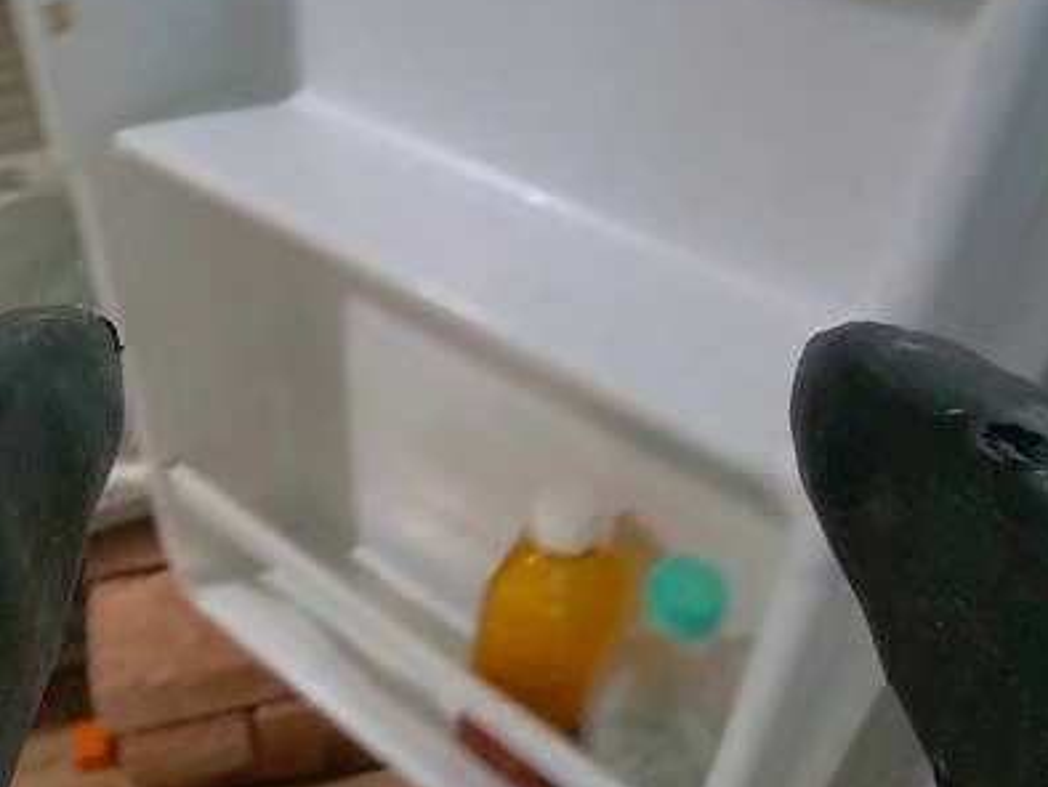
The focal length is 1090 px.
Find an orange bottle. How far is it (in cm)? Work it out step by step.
Pixel: (554, 626)
Opposite edges: (488, 577), (619, 635)
Size in pixels = sqrt((619 - 488)**2 + (635 - 577)**2) = 143 px
True size ~ 6.2 cm
Depth = focal length * true size / size in pixels = 1090 * 6.2 / 143 = 47.3 cm
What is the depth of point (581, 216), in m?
0.395
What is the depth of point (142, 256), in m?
0.513
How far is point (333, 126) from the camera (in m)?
0.457
